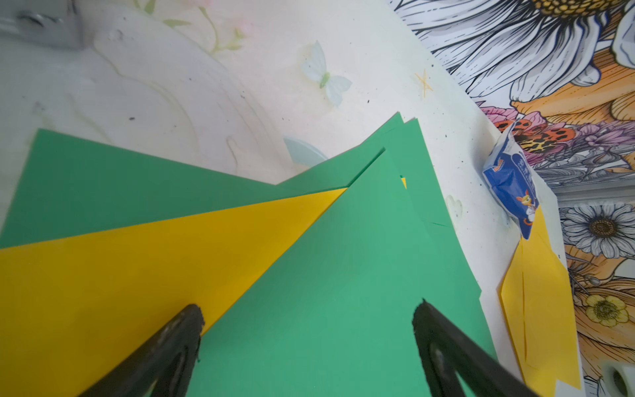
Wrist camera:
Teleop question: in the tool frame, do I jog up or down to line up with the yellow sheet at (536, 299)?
Shift down.
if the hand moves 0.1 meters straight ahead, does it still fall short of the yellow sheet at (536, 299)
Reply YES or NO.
YES
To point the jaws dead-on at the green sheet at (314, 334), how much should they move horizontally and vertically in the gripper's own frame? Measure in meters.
It's 0.002 meters right and 0.036 meters down.
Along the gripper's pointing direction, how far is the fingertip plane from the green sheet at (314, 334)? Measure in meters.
Looks like 0.016 meters.
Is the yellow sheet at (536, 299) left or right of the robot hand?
Going by the photo, right.
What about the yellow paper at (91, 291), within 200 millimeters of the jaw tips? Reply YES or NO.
YES
